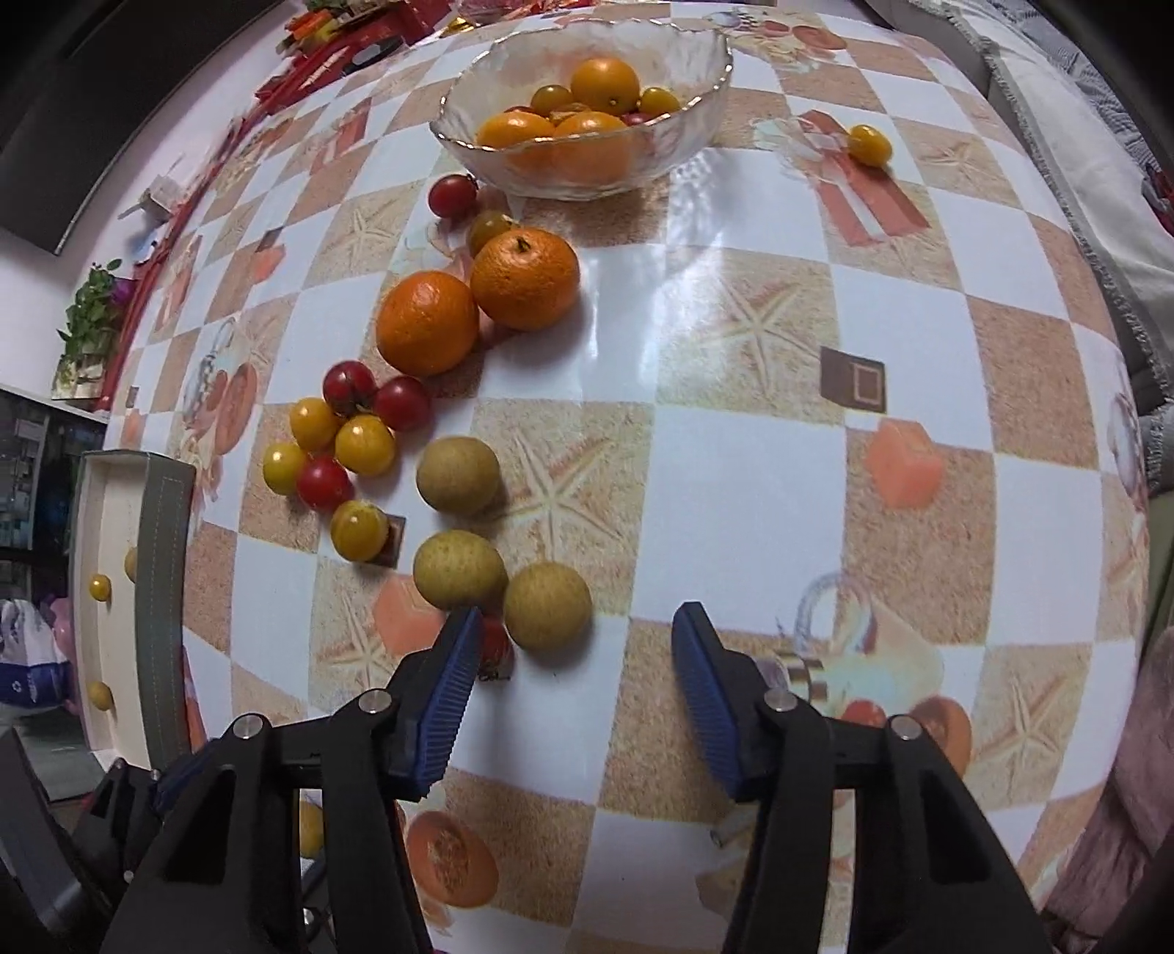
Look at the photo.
the dull tan round fruit at (548, 597) - width:
1.0 in.
the red cherry tomato at (454, 194) range from camera:
6.2 in.
the dull tan round fruit at (548, 597) z distance from camera:
4.6 in.
